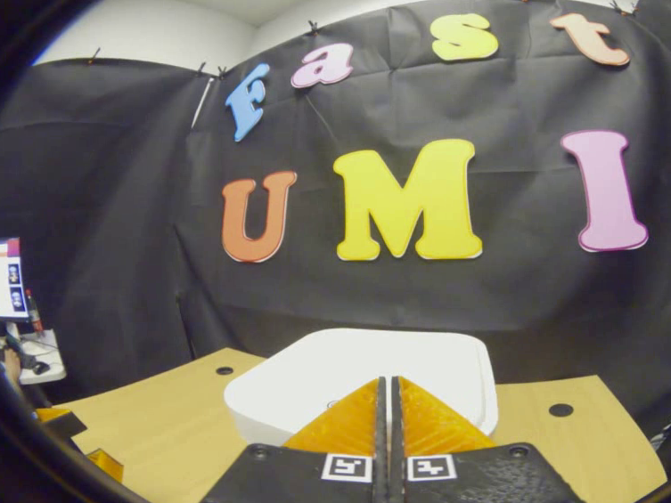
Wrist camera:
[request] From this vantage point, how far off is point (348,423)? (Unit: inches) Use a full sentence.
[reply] Relative to the camera, point (348,423) sits at a depth of 3.9 inches.
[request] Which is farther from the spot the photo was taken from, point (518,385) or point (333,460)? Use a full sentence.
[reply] Comparing point (333,460) and point (518,385), the more distant object is point (518,385).
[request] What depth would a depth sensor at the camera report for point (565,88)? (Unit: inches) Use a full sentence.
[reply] The range from the camera to point (565,88) is 14.9 inches.
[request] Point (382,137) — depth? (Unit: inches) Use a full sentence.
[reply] The distance between the camera and point (382,137) comes out to 24.9 inches.
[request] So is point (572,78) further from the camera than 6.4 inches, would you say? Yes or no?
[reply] yes
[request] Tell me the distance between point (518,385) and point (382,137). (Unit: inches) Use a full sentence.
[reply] A straight line from point (518,385) to point (382,137) would be 30.1 inches long.
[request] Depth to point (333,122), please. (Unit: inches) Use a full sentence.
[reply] In this image, the depth of point (333,122) is roughly 27.8 inches.
